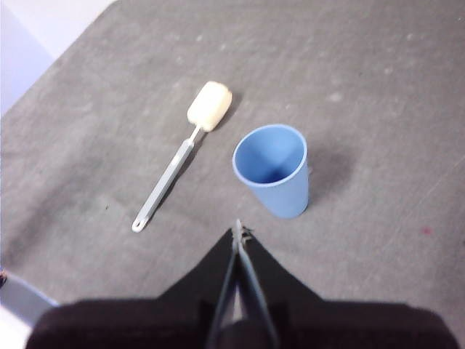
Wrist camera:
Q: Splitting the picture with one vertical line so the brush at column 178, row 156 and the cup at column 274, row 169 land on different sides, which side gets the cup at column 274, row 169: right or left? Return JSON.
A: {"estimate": "right"}
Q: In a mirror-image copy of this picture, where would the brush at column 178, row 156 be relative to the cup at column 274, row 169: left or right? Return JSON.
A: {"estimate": "right"}
